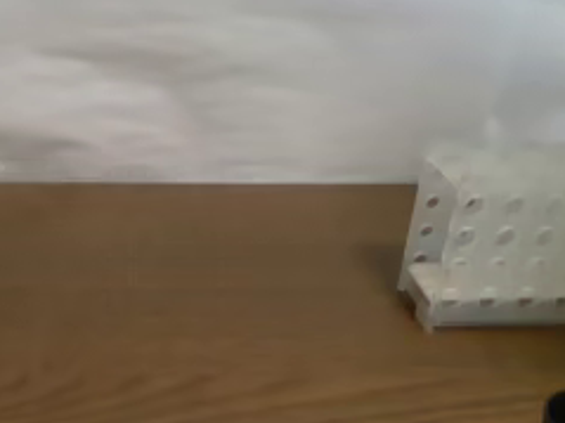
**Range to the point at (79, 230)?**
about 551 millimetres

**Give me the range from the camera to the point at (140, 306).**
about 468 millimetres

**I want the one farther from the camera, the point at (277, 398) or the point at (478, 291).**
the point at (478, 291)

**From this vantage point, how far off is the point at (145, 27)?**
about 594 millimetres

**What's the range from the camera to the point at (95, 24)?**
about 585 millimetres

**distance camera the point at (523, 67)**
about 661 millimetres

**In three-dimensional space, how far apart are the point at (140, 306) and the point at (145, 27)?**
about 236 millimetres

